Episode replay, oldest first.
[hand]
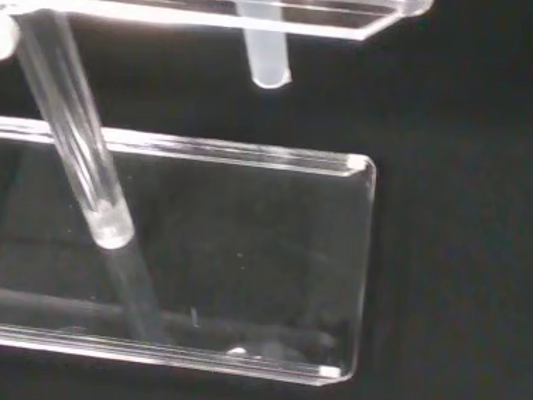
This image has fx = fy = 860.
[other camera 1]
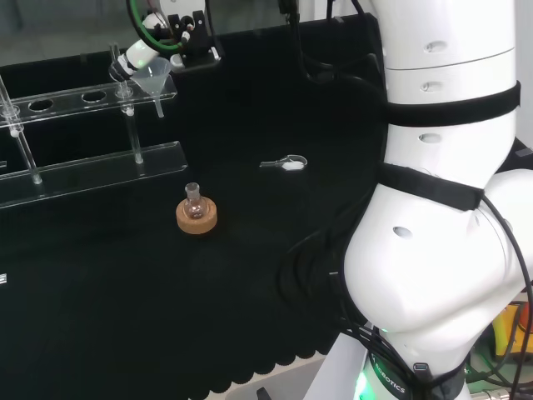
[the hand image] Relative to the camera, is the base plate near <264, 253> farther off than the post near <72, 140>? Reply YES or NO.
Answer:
YES.
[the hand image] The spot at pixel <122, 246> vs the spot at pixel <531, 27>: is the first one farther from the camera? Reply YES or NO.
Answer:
NO.
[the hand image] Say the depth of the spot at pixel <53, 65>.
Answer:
Its depth is about 9.6 inches.
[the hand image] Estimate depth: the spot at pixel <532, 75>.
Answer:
About 15.0 inches.
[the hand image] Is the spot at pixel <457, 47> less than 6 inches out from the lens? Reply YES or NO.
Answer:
NO.
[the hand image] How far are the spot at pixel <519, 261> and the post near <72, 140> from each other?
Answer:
Somewhere around 6.9 inches.
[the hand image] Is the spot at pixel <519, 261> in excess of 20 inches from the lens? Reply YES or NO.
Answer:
NO.
